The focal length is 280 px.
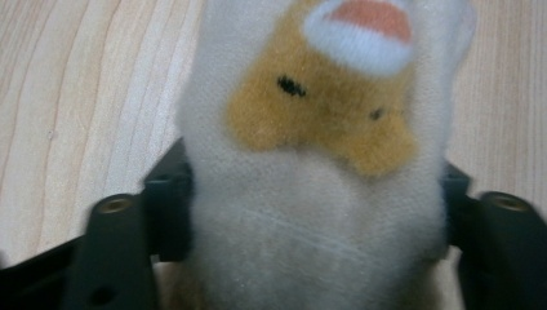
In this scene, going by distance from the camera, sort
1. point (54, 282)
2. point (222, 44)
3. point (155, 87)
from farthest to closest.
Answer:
point (155, 87)
point (222, 44)
point (54, 282)

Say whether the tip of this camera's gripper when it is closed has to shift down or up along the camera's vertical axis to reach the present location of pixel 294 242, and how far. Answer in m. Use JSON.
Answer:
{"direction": "down", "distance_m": 0.023}

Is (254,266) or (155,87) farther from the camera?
(155,87)

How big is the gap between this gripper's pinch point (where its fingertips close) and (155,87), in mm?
65

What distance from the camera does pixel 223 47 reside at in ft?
0.297

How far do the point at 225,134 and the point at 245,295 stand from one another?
1.86 inches

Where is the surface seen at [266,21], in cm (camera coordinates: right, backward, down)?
(-0.2, -8.7, -4.2)

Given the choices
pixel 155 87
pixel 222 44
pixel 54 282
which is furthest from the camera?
pixel 155 87

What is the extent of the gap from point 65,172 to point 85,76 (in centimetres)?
4.0

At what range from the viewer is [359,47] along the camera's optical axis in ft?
0.230

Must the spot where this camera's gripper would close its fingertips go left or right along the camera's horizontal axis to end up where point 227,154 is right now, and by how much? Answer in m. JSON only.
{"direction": "left", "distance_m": 0.023}

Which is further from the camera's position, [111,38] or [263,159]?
[111,38]

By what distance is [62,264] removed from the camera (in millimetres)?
67

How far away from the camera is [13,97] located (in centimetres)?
11.3

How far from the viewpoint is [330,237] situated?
0.270 feet

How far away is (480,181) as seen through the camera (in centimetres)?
10.6

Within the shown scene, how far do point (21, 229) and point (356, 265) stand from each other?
0.392 ft

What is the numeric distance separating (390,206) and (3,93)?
15.3 centimetres

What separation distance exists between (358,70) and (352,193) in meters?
0.036

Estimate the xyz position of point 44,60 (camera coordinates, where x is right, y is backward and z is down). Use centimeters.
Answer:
(-9.6, -11.7, -4.0)

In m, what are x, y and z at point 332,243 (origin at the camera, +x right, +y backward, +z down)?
(0.017, -0.082, 0.026)

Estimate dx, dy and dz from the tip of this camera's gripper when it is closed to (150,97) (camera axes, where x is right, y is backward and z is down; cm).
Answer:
(-6.0, -0.2, -2.5)

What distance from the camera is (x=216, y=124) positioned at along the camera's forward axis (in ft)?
0.277

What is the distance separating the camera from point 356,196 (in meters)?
0.085

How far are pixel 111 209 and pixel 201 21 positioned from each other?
0.291 feet

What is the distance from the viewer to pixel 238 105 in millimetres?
82
